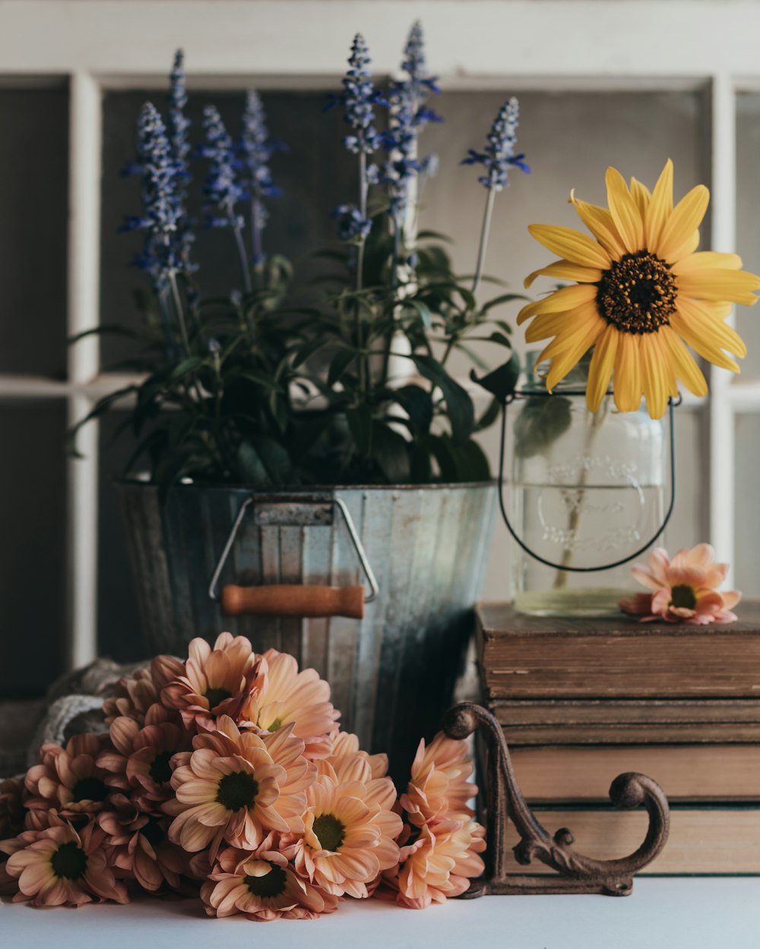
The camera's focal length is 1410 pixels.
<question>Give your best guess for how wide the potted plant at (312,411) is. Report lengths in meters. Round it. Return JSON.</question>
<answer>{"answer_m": 0.28}</answer>
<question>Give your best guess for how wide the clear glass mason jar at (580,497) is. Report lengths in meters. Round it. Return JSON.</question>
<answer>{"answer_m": 0.10}</answer>
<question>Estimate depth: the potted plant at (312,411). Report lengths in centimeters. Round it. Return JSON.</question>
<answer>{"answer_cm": 97}</answer>
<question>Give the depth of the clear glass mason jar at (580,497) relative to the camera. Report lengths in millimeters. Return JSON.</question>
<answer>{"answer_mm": 906}</answer>
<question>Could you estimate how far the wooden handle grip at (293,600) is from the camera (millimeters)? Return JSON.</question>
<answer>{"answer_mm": 861}</answer>
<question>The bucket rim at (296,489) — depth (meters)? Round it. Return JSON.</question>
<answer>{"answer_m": 0.87}</answer>
